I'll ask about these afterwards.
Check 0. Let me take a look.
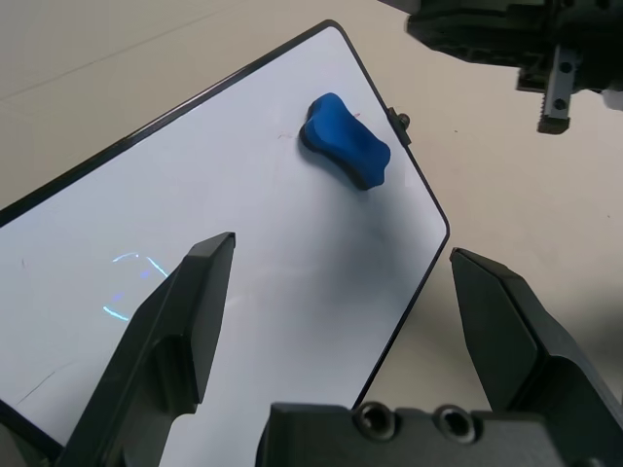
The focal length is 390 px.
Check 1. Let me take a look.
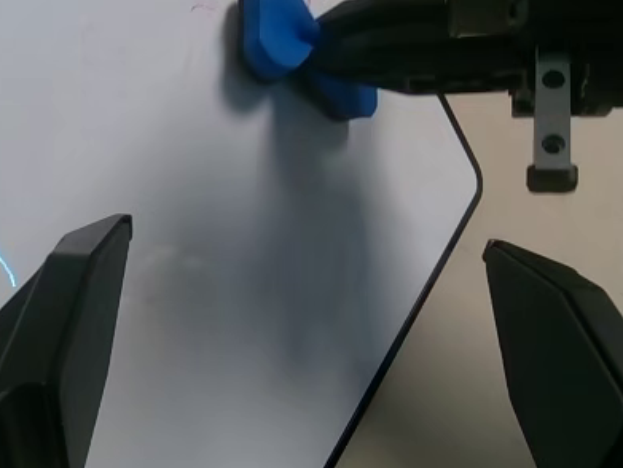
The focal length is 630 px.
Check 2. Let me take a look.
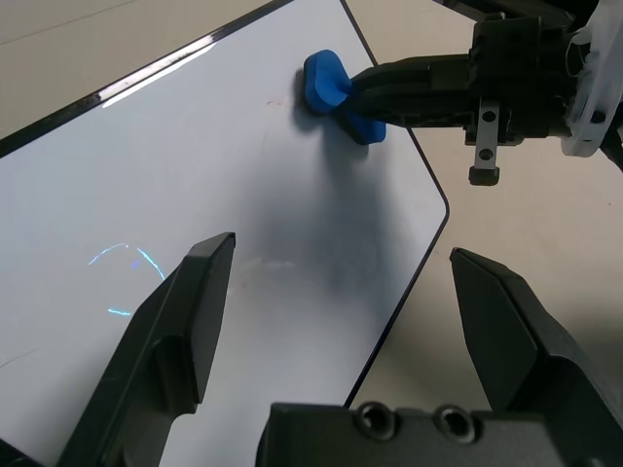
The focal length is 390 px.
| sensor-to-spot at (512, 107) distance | 20 centimeters |
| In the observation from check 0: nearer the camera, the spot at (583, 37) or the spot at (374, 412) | the spot at (374, 412) |
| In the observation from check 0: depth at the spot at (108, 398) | 6 centimeters |
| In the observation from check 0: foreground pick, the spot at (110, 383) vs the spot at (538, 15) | the spot at (110, 383) |
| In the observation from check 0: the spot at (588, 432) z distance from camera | 7 centimeters |
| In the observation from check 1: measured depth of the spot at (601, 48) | 20 centimeters |
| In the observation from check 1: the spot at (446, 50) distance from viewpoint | 22 centimeters |
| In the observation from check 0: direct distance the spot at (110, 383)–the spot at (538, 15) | 26 centimeters |
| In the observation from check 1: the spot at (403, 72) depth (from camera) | 23 centimeters |
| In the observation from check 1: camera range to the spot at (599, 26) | 20 centimeters |
